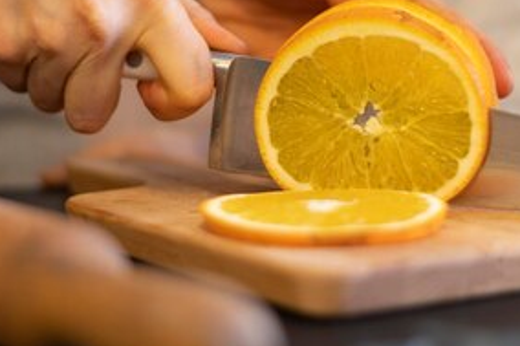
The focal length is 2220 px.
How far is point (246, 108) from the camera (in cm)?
79.9
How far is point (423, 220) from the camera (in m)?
0.706
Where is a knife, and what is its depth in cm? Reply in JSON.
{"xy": [509, 158], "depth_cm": 78.3}
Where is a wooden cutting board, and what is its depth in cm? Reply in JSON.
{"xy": [348, 266], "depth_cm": 67.4}
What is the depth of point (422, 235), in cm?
71.1
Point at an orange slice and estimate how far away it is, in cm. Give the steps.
Pixel: (325, 216)
Opposite edges: (204, 216), (444, 216)
Apparent span = 444 − 204 = 240 px
Actual span ≈ 7.7 cm
Distance from the camera = focal length × actual span ÷ apparent span = 2220 × 7.7 ÷ 240 = 71.2 cm
